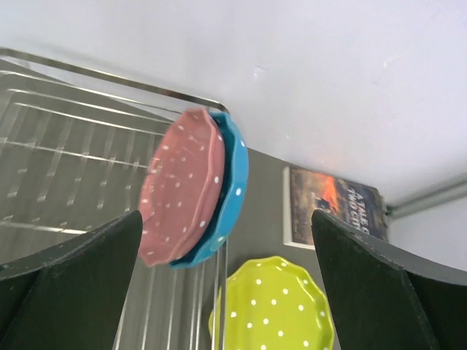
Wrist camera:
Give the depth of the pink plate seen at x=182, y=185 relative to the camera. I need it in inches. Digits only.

13.8

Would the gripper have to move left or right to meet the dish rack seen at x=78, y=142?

left

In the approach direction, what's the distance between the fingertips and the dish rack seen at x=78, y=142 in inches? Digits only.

9.4

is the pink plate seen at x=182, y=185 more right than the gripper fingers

Nope

